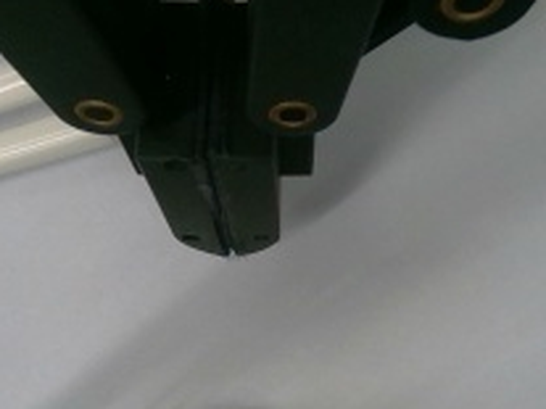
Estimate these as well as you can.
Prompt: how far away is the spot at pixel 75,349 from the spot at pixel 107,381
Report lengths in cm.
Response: About 1.1 centimetres.

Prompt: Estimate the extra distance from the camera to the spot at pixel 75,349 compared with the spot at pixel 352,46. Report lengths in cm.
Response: About 6.9 centimetres.

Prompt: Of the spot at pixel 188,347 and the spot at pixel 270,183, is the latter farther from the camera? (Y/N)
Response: N.

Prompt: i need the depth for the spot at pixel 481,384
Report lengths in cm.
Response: About 13.6 centimetres.

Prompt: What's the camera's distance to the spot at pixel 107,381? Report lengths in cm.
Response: About 13.4 centimetres.

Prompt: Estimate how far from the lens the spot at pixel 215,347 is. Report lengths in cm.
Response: About 13.1 centimetres.

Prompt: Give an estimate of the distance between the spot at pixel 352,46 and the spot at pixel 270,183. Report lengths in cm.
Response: About 2.6 centimetres.

